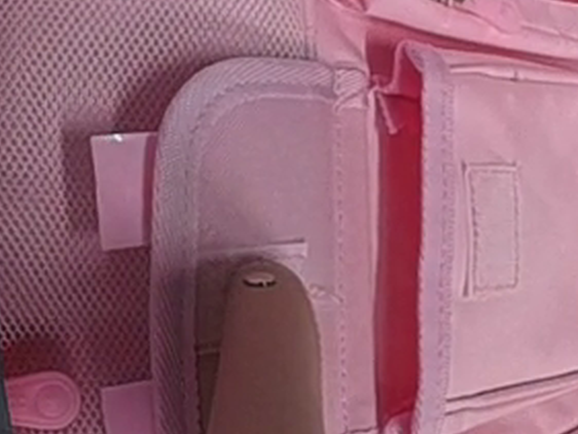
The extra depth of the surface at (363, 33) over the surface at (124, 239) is 0.038 metres.
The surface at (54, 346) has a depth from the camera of 0.147 metres.
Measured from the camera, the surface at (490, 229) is 0.211 metres away.
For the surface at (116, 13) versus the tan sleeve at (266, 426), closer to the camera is the tan sleeve at (266, 426).
